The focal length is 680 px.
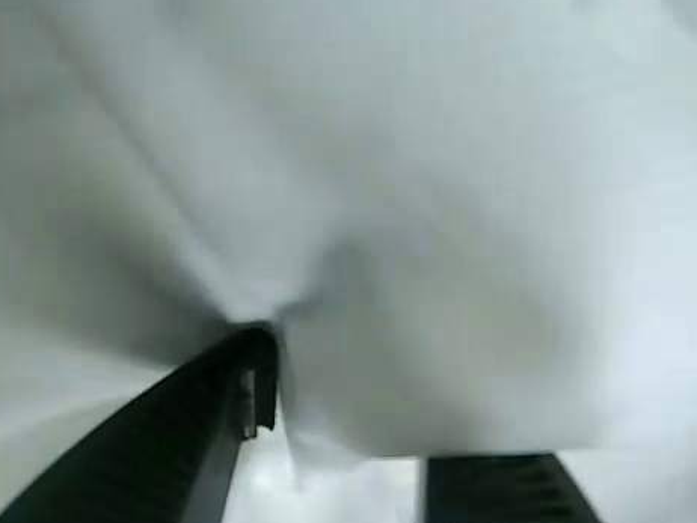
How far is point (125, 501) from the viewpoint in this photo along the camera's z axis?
8.6cm

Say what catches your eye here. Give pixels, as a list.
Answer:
- white shirt [314, 166]

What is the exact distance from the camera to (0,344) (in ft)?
0.421

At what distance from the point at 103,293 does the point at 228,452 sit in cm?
3.8

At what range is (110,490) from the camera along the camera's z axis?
0.287ft

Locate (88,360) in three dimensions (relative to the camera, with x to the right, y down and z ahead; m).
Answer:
(-0.052, 0.020, 0.133)

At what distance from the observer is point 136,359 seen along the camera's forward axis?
133 millimetres

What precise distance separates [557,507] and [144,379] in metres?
0.084

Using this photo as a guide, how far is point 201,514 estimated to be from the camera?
9.6 cm

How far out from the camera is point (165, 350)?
0.132 meters

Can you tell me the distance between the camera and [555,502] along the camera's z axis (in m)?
0.090

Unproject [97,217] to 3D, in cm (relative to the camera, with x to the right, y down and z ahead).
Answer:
(-4.2, -0.7, 11.3)

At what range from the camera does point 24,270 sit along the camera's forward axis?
118mm
